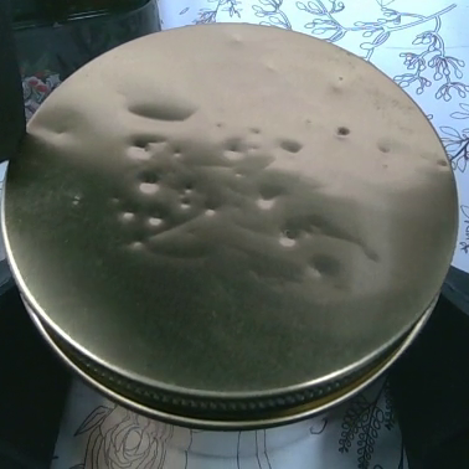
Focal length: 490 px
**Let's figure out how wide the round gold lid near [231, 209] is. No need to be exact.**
8 centimetres

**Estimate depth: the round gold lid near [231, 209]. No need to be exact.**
8 centimetres

